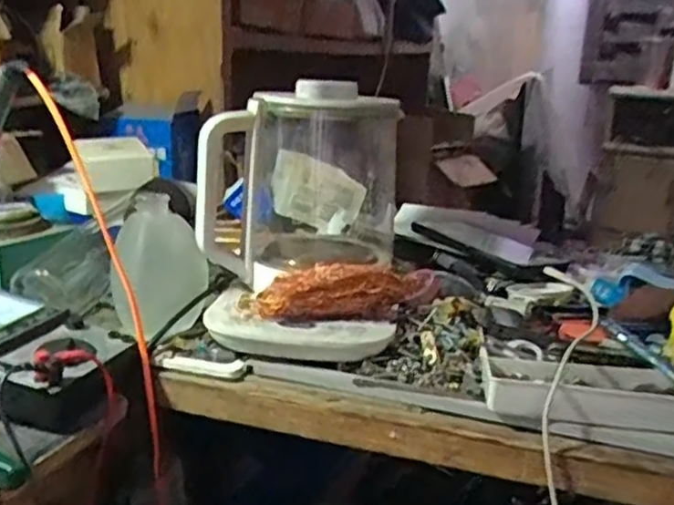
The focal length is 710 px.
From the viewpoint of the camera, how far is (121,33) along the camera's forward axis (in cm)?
112.5

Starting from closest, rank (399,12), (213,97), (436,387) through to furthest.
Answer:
(436,387)
(213,97)
(399,12)

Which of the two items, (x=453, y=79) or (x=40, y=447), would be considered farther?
(x=453, y=79)

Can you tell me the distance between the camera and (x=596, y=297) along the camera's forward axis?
2.141 feet

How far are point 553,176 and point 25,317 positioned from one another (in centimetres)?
197.8

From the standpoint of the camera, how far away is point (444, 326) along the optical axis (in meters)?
0.623

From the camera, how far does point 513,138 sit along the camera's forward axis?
2.171 m

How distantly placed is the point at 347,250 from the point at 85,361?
28.7 cm

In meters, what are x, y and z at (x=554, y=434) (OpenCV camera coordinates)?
(0.157, 0.132, 0.518)

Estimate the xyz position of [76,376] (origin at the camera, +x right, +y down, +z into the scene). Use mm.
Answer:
(-198, 94, 535)

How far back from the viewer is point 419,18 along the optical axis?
1.813m

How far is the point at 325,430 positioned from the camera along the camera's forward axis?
559 millimetres

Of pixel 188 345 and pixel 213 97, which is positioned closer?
pixel 188 345

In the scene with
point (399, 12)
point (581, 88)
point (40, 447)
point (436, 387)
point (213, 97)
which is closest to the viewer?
point (40, 447)

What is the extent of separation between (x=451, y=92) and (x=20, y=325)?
6.853ft

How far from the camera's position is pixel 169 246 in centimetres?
65.8

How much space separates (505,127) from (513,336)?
5.501 ft

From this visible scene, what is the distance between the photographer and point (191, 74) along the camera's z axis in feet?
3.686

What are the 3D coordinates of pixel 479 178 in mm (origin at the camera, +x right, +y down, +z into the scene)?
(407, -213, 2049)

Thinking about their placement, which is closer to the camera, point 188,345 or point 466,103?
point 188,345

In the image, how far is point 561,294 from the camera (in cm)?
64.4

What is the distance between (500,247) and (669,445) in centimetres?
32.5

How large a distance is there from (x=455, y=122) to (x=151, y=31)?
1329 millimetres
